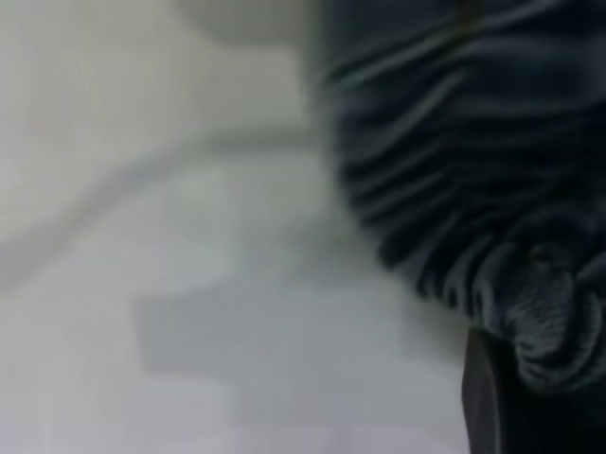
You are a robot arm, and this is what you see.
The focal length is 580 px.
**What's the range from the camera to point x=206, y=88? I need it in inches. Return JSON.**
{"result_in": 5.2}

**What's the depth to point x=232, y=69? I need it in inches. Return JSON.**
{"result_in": 5.1}

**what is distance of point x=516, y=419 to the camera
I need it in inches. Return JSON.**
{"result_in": 3.5}

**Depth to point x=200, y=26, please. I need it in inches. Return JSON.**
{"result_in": 5.1}

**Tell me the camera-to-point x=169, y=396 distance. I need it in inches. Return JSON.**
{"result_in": 5.7}

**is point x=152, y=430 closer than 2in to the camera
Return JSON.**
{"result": false}

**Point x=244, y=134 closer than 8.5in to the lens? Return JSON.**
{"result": true}

